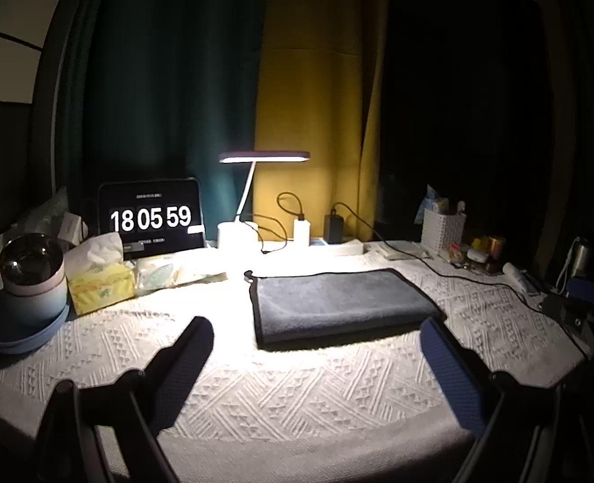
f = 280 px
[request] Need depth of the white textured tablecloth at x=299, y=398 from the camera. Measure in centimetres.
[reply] 25.7
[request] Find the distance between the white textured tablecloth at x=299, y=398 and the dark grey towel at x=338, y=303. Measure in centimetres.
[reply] 19.8
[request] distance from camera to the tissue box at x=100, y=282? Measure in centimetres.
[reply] 35.0
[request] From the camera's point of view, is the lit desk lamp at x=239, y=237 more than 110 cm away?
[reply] no
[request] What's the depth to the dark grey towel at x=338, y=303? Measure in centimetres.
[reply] 43.1
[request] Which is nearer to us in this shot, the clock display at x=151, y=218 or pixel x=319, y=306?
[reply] pixel x=319, y=306
